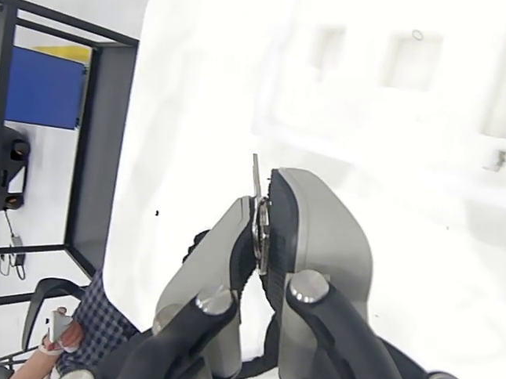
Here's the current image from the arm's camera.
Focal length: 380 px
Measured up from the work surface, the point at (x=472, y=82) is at 3 cm.
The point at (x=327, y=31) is 3 cm above the work surface.
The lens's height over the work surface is 35 cm.
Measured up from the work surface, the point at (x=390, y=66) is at 3 cm.
